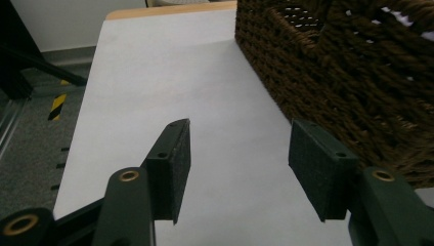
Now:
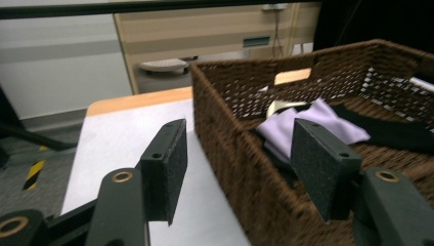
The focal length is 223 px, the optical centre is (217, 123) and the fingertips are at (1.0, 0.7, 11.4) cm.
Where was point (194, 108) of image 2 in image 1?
[238, 8]
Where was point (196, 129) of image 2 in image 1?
[237, 36]
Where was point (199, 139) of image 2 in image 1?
[241, 47]
